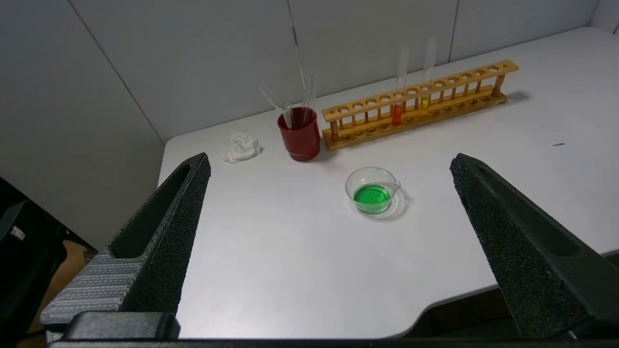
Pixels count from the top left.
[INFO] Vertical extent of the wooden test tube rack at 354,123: 87 mm.
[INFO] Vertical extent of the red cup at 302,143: 89 mm.
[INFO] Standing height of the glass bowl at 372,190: 28 mm.
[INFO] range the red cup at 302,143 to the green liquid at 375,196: 178 mm.
